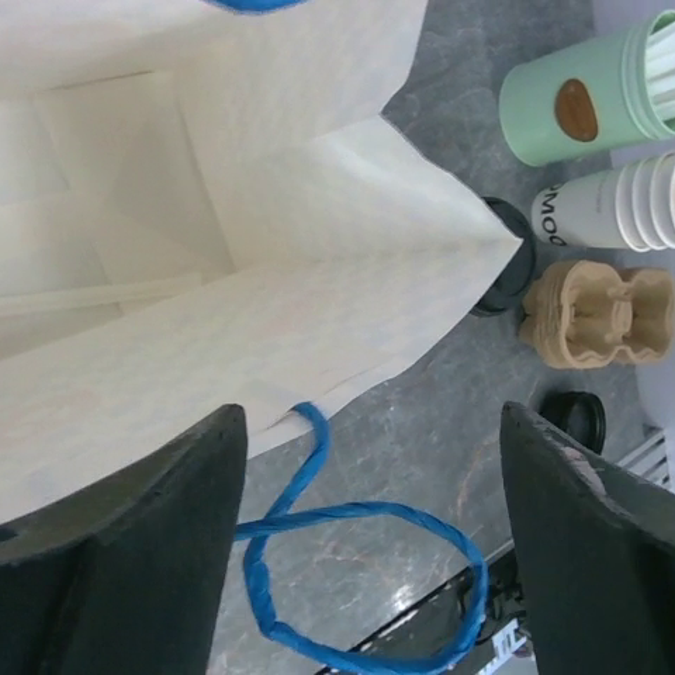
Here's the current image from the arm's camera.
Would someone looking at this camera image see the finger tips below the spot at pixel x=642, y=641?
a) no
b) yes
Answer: a
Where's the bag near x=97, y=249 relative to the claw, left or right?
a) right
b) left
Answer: b
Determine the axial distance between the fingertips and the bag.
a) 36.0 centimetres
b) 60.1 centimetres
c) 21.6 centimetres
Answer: c
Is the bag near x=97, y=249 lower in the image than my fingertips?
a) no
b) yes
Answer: a
